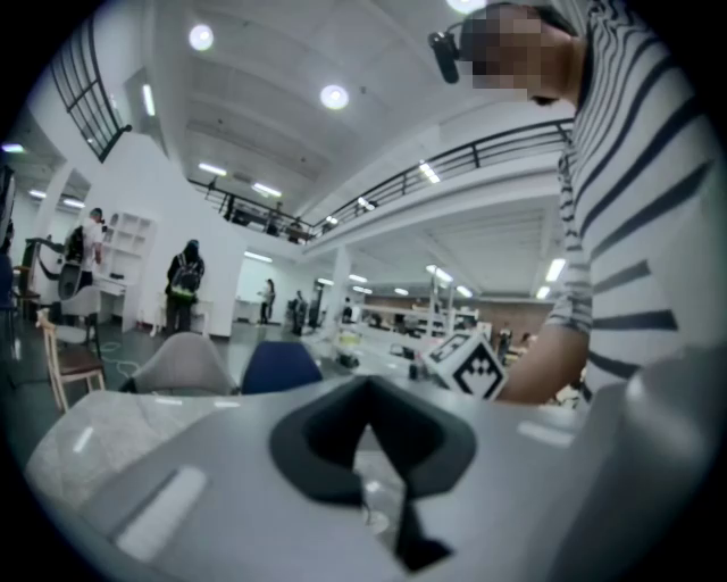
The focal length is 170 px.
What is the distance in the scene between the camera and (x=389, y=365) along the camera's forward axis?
9.213ft

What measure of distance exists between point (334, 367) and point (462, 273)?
3.730 meters

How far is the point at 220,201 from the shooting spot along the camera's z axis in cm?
380.9

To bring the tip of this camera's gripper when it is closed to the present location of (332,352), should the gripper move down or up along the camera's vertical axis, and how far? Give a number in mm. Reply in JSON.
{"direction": "down", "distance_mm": 1213}

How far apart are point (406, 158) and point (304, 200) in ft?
14.546

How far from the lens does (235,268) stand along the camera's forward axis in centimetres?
287.7

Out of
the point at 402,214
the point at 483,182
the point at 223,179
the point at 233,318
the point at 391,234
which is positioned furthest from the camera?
the point at 223,179

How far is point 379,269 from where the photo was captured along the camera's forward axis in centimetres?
539.1

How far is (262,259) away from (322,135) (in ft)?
14.289

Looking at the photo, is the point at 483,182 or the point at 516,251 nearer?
the point at 483,182

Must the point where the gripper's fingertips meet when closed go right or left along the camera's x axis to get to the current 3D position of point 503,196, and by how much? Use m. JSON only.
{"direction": "right", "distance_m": 1.426}

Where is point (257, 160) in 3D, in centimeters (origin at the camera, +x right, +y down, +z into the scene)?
(-404.4, -487.7, 483.7)

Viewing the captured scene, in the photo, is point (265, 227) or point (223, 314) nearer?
point (223, 314)

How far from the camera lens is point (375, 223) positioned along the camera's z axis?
2.863 m

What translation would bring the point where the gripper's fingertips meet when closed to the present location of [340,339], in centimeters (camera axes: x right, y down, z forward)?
(-59.4, 106.3, 373.4)

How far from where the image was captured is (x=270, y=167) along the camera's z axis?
17.174 feet

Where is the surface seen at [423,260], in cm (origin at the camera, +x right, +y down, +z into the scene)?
(147.9, -77.8, 423.5)

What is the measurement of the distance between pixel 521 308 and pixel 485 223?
5149 millimetres

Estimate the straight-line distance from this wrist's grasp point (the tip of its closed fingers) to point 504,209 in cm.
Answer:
223.0

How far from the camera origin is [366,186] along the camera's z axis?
19.804 ft

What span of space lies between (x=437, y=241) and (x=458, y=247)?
1.509 ft

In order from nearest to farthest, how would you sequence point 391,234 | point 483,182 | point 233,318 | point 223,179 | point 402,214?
point 483,182 < point 402,214 < point 391,234 < point 233,318 < point 223,179

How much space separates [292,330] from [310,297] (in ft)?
4.762

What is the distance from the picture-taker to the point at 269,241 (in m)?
4.536

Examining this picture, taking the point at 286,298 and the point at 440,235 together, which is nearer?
the point at 440,235

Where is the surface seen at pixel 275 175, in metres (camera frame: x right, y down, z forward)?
(-3.642, -4.678, 5.678)

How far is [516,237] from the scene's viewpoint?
2.183 metres
